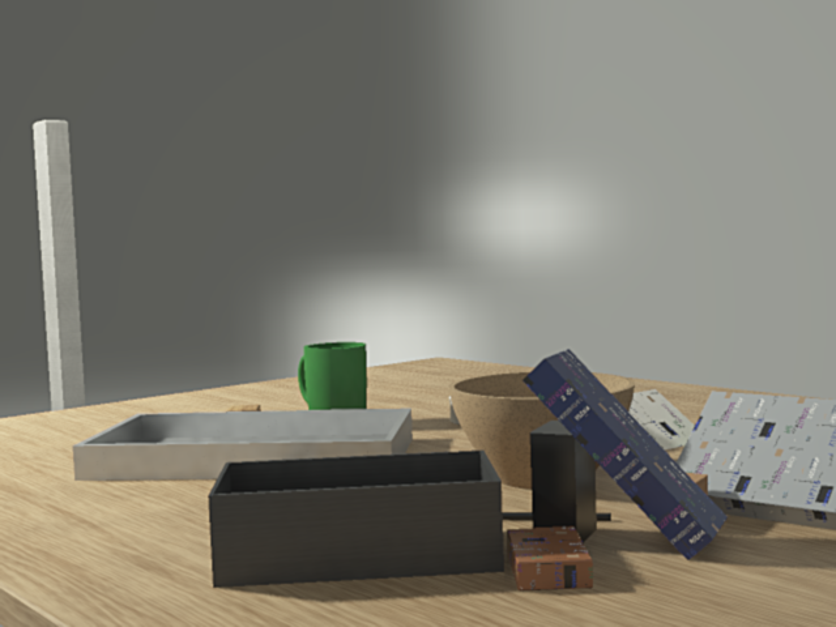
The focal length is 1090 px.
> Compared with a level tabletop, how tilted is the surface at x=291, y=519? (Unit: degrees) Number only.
90
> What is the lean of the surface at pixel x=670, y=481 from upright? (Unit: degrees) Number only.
44
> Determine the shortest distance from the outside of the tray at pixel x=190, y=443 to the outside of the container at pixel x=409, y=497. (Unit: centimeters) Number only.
18.3
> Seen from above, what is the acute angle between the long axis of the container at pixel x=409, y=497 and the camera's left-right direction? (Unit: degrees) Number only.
3
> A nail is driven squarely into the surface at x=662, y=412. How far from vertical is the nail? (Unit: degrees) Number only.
31
